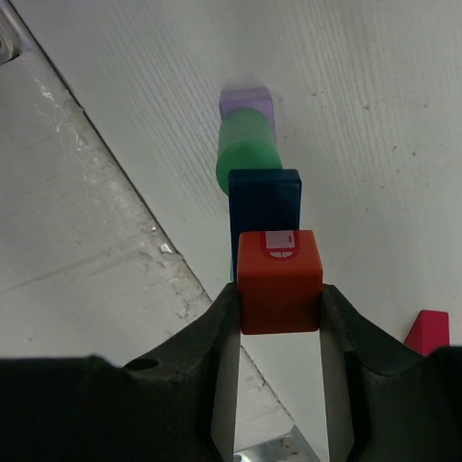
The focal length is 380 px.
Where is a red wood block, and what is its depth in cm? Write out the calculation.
Pixel: (278, 262)
Opposite edges: (278, 231), (281, 332)
Size in the image = √((281 − 278)² + (332 − 231)²) = 101 px
Actual size ≈ 3.9 cm
Distance from the camera = focal length × actual size / size in the image = 380 × 3.9 / 101 = 14.7 cm
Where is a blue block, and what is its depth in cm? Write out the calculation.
Pixel: (264, 196)
Opposite edges: (230, 223), (298, 223)
Size in the image = 298 − 230 = 68 px
Actual size ≈ 2.9 cm
Distance from the camera = focal length × actual size / size in the image = 380 × 2.9 / 68 = 16.2 cm
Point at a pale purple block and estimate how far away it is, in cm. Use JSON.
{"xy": [251, 98], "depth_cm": 21.1}
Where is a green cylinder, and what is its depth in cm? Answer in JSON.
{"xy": [246, 140], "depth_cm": 16.1}
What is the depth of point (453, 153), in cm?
26.9
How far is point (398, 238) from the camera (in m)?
0.302
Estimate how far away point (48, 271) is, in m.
0.272
